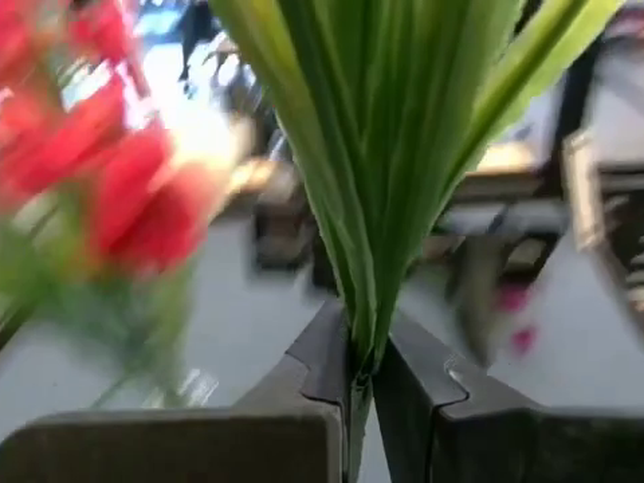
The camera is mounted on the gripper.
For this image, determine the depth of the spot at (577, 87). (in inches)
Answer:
21.5 in
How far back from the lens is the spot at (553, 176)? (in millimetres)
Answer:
628 mm
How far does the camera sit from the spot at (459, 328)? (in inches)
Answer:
18.8 in
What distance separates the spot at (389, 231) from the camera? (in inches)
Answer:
3.0 in
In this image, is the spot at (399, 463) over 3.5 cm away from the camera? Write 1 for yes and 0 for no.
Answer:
1
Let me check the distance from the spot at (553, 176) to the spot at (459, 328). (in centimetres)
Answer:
30.4 cm
